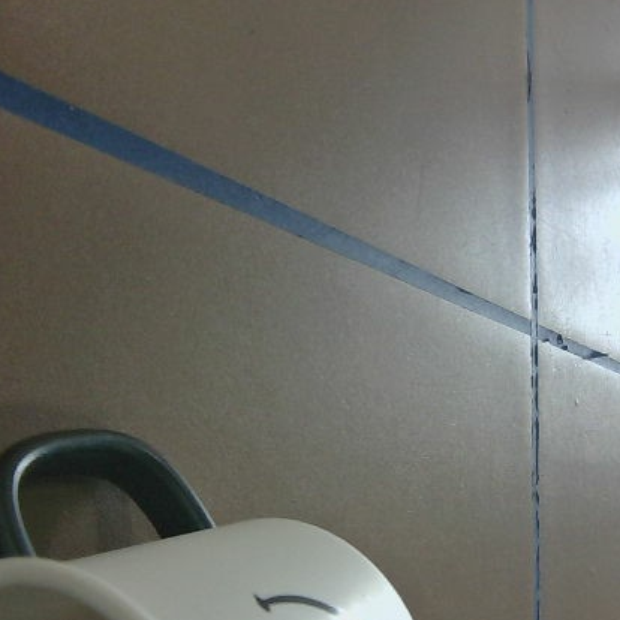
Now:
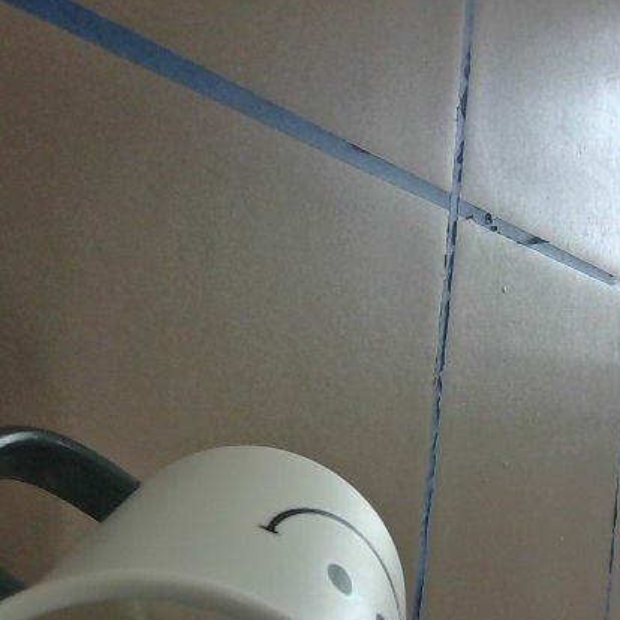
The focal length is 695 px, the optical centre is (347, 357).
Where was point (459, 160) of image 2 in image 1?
[534, 291]
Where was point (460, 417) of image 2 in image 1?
[554, 527]
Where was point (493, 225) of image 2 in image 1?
[564, 344]
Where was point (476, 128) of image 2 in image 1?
[544, 260]
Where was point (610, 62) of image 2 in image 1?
out of view
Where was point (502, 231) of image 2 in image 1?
[571, 349]
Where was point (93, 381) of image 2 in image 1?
hidden
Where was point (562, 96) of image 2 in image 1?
[603, 223]
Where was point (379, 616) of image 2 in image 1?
out of view
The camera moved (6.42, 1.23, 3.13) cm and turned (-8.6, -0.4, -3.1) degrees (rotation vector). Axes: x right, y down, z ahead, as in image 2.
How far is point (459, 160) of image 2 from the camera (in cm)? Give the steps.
Match in image 1: (534, 291)
Lens distortion: small
Without the rotation = (534, 291) rotated by (8.6, 0.4, 3.1) degrees = (550, 194)
Disparity in x = 550 - 459 = 91 px
Pixels from centre = 550 - 347 = 203 px
Depth = (focal length * move right - pixels from centre * move ahead) / disparity = (695 * 6.42 - 203 * 3.13) / 91 = (4461.9 - 635.39) / 91 = 3826.51 / 91 = 42.0 cm
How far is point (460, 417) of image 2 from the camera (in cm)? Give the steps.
Match in image 1: (554, 527)
Lens distortion: small
Without the rotation = (554, 527) rotated by (8.6, 0.4, 3.1) degrees = (547, 431)
Disparity in x = 547 - 460 = 87 px
Pixels from centre = 547 - 347 = 200 px
Depth = (focal length * move right - pixels from centre * move ahead) / disparity = (695 * 6.42 - 200 * 3.13) / 87 = (4461.9 - 626) / 87 = 3835.9 / 87 = 44.1 cm
